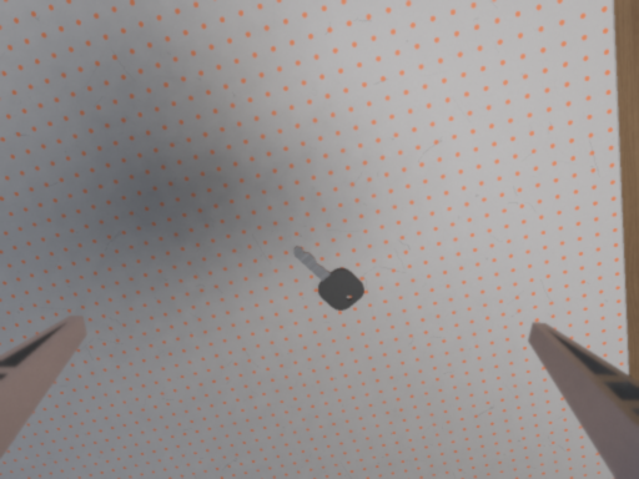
Relative to the camera, pixel (x=64, y=404) sits at a depth of 0.32 m.
Relative to the camera, the key at pixel (x=333, y=282) sits at a depth of 0.28 m.
Relative to the camera, pixel (x=174, y=317) sits at a depth of 0.29 m.
Relative to the camera, pixel (x=317, y=6) sits at a depth of 0.22 m.
